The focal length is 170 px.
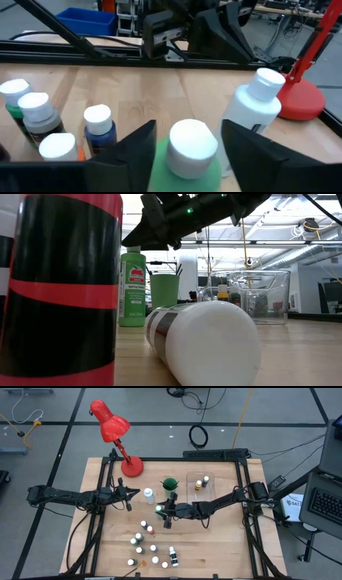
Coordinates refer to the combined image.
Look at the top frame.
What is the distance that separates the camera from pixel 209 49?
0.222 meters

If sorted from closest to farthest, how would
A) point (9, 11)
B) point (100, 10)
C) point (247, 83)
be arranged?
point (247, 83) → point (100, 10) → point (9, 11)

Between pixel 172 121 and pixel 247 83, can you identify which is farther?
pixel 247 83

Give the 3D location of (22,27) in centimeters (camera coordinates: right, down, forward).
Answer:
(-176.7, -81.4, 203.2)

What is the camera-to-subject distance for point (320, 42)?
12.17 inches

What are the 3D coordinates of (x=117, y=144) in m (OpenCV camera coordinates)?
(-0.022, 0.020, 0.071)

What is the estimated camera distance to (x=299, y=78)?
0.363m

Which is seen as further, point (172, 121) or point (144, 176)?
point (172, 121)

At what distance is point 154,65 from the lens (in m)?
0.448

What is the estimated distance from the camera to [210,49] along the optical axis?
0.220 metres

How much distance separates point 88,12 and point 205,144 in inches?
88.89

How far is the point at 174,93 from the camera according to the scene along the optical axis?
382 mm

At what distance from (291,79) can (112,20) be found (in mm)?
1835

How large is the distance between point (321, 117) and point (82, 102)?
50.9 centimetres

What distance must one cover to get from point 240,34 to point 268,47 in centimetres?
302.6

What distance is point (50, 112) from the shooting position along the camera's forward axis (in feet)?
0.624

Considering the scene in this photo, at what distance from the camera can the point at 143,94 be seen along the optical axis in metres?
0.365
